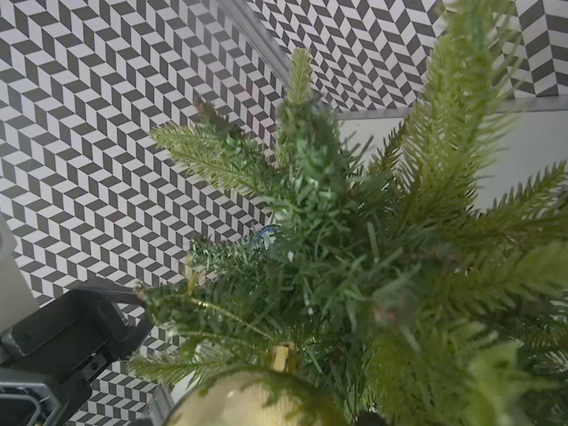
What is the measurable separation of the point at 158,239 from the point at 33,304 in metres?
0.507

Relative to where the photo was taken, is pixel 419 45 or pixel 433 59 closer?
pixel 433 59

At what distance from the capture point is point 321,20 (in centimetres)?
64.6

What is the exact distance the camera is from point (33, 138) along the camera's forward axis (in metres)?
0.515

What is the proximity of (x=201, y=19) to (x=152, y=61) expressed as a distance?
0.132 m

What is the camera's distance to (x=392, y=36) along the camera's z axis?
23.86 inches

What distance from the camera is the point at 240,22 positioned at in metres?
0.718

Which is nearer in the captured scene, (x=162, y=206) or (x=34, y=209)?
(x=34, y=209)

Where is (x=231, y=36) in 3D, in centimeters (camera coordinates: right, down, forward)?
(-11.8, -34.7, 72.1)

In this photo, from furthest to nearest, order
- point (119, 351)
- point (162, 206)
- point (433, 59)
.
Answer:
point (162, 206) > point (119, 351) > point (433, 59)

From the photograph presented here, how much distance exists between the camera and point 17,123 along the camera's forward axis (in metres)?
0.495

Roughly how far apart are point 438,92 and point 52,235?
65.5cm

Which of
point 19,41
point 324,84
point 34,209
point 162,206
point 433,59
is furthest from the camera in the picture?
point 324,84

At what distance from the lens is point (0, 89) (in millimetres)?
474

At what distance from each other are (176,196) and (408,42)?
497 mm

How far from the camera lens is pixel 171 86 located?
65.9 cm

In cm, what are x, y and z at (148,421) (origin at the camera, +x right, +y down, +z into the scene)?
(-3.9, 5.7, 8.5)

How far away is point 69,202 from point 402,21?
25.00 inches

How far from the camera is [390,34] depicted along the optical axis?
605mm

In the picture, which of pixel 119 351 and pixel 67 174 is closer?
pixel 119 351

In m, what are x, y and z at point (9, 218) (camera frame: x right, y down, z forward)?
(-0.492, 0.007, 0.507)

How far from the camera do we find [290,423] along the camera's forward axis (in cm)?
7.0

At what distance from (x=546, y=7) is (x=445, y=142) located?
1.474ft
